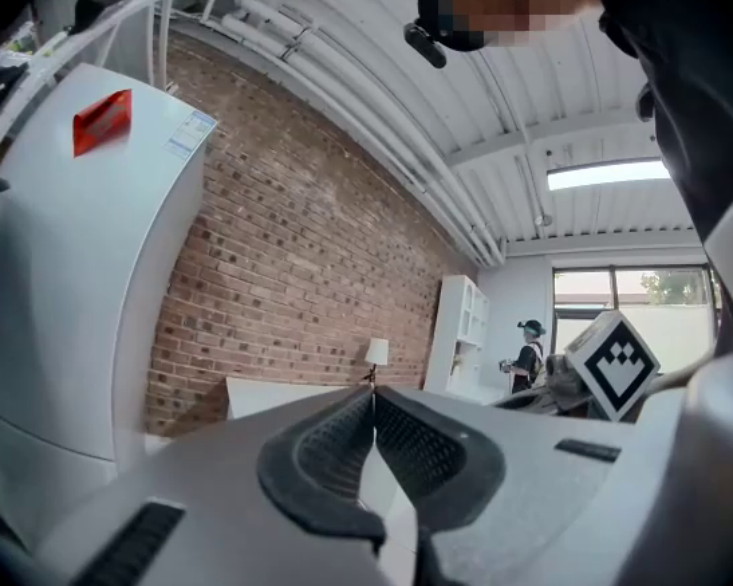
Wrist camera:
Question: In terms of depth, which comes first from the camera: the spot at column 393, row 115 or the spot at column 540, row 196?
Answer: the spot at column 393, row 115

Question: If I'm looking through this camera, how far away is the spot at column 375, row 169, in mm? A rough figure will do.
Answer: 1560 mm

Question: The spot at column 213, row 361 — depth, in mm? A rough figure will do.
Answer: 845 mm

Question: I need to know: is the spot at column 224, row 174 over 400 mm from the camera?
Answer: yes

Question: Guess how far the spot at column 465, row 238 is from the lens. Measure in mm. A rough figure will do.
Answer: 2416 mm

Question: Estimate the camera's range to the spot at column 357, row 103. Measure in mm. A rough figure will do.
Answer: 1046 mm

Question: If I drew a straight line from the spot at column 224, row 174 to the spot at column 213, row 361, how long would it be, in mm? A rough figure will do.
Answer: 952 mm

Question: How far is the spot at column 540, row 196 to the spot at column 393, row 115, in mm? A rough figure will do.
Answer: 1908 mm

